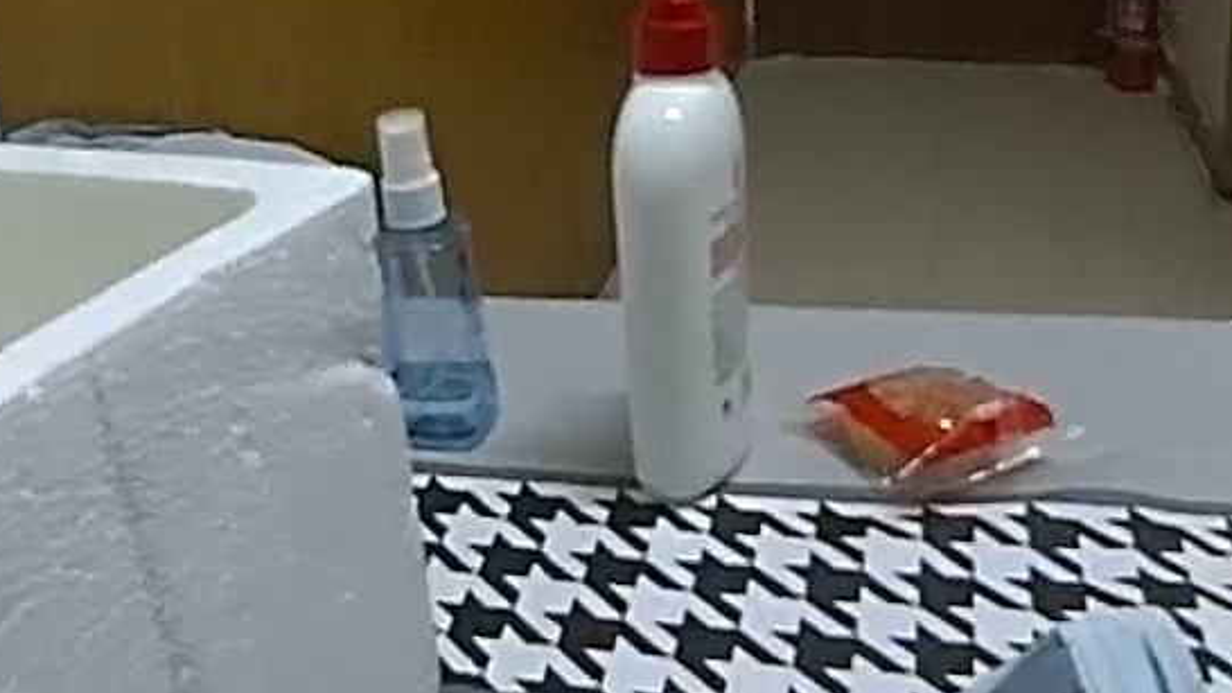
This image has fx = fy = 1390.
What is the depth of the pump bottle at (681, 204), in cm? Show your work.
Actual size ≈ 4.6 cm
Opposite edges: (612, 211), (747, 199)
Size in the image = √((747 - 612)² + (211 - 199)²) = 136 px
Depth = focal length · actual size / size in the image = 1390 · 4.6 / 136 = 47.0 cm
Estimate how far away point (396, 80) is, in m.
1.603
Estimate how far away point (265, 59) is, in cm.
159.1
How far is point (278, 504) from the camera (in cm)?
30.3
